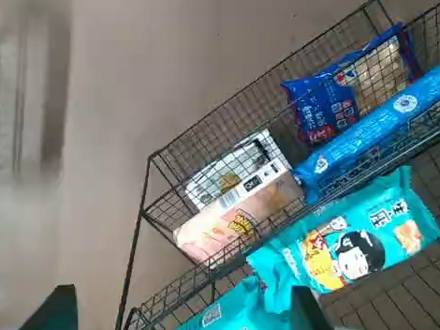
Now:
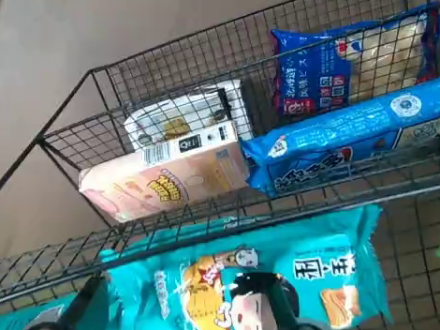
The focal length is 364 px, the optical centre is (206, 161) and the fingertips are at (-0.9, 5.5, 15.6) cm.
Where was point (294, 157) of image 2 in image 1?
[335, 168]
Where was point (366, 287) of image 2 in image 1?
[421, 220]
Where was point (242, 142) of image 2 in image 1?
[291, 170]
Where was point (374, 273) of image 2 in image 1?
[423, 209]
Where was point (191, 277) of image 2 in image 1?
[306, 248]
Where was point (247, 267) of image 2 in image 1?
[341, 230]
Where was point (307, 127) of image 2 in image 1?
[337, 144]
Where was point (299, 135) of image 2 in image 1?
[333, 151]
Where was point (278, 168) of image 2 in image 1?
[326, 180]
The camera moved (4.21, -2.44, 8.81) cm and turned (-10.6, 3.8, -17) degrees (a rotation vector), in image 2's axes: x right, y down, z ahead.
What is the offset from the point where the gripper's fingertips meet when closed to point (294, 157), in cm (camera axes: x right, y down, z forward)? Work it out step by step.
Match in image 1: (335, 168)
Lens distortion: small
With the camera's turn undone = (335, 168) rotated by (10.6, -3.8, 17) degrees = (312, 135)
Disparity in y = 135 - 157 = -22 px
Pixels from centre = 135 - 161 = -26 px
Depth = (focal length * move down - pixels from centre * move ahead) / disparity = (364 * (-2.44) - (-26) * 8.81) / (-22) = (-888.16 - (-229.06)) / (-22) = -659.1 / (-22) = 30.0 cm
Right of the camera = (x - centre x) * depth / focal length = (294 - 206) * 30.0 / 364 = 7.3 cm
Down from the camera = (y - centre y) * depth / focal length = (157 - 161) * 30.0 / 364 = -0.3 cm
From the fingertips = (right, down, depth) - fingertips = (7.3, -0.3, 30.0) - (-0.9, 5.5, 15.6) = (8.2, -5.8, 14.4) cm
Between the fingers? no
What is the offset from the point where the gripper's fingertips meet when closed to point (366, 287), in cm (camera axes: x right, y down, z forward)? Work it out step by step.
Match in image 1: (421, 220)
Lens distortion: small
With the camera's turn undone = (421, 220) rotated by (10.6, -3.8, 17) degrees = (370, 205)
Disparity in y = 205 - 287 = -82 px
Pixels from centre = 205 - 161 = 44 px
Depth = (focal length * move down - pixels from centre * move ahead) / disparity = (364 * (-2.44) - 44 * 8.81) / (-82) = (-888.16 - 387.64) / (-82) = -1275.8 / (-82) = 15.6 cm
Right of the camera = (x - centre x) * depth / focal length = (366 - 206) * 15.6 / 364 = 6.9 cm
Down from the camera = (y - centre y) * depth / focal length = (287 - 161) * 15.6 / 364 = 5.4 cm
From the fingertips = (right, down, depth) - fingertips = (6.9, 5.4, 15.6) - (-0.9, 5.5, 15.6) = (7.8, -0.1, 0.0) cm
Between the fingers? no
